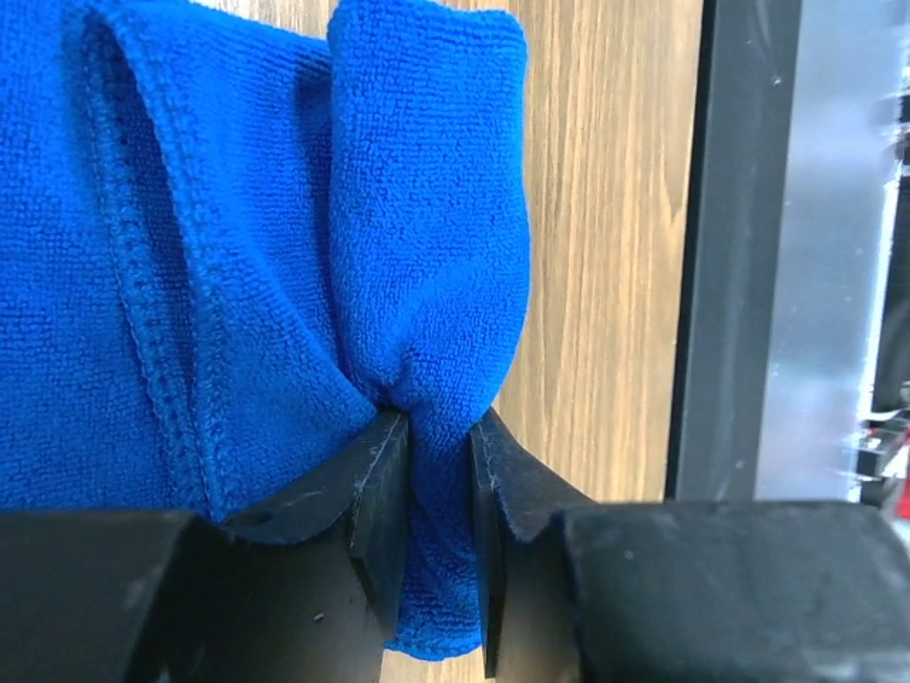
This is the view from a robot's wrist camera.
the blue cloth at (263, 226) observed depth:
11.0 centimetres
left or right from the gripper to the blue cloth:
left
